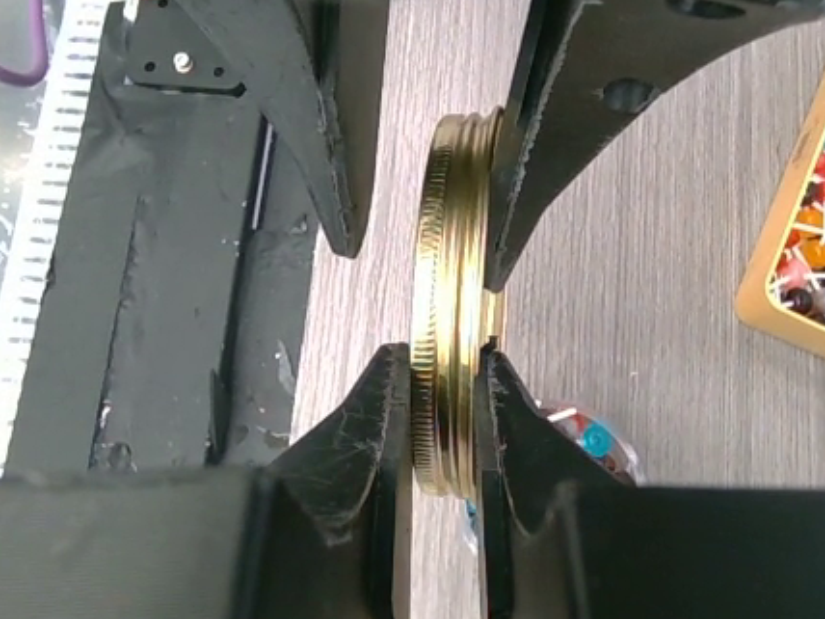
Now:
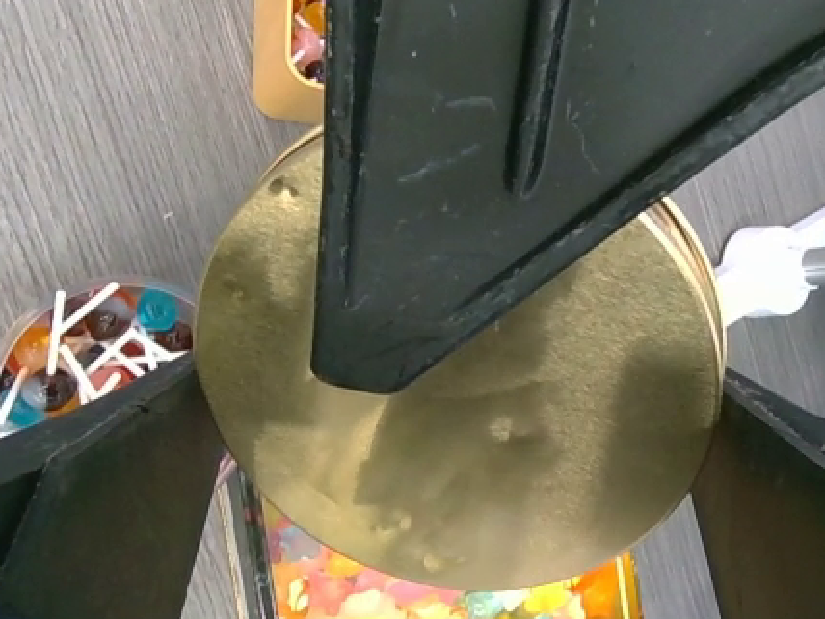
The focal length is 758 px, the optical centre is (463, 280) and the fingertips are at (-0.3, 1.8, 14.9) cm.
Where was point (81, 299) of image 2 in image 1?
[550, 411]
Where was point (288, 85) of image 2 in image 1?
[762, 304]
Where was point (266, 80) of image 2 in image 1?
[749, 292]
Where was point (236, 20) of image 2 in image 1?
[741, 240]
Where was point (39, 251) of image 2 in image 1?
[538, 371]
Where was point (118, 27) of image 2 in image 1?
[649, 228]
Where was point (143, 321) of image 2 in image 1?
[584, 444]
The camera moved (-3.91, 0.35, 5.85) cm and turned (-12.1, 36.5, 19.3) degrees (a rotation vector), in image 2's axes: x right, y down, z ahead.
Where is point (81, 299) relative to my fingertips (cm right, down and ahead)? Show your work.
Match in image 1: (550, 411)
Lens distortion: small, but the parallax is too slight for a reliable depth
Depth ≈ 24.3 cm
Right of the camera ≈ -12.4 cm
Down from the camera ≈ 0.6 cm
Offset = (right, down, depth) − fingertips = (-12.4, 0.6, 24.3) − (-0.3, 1.8, 14.9) = (-12.1, -1.2, 9.4) cm
Between the fingers? no
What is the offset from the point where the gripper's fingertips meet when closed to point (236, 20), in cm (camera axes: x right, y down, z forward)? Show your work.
Match in image 1: (741, 240)
Lens distortion: too large to triangulate
Depth ≈ 33.1 cm
Right of the camera ≈ -10.0 cm
Down from the camera ≈ -11.5 cm
Offset = (right, down, depth) − fingertips = (-10.0, -11.5, 33.1) − (-0.3, 1.8, 14.9) = (-9.7, -13.3, 18.2) cm
Between the fingers? no
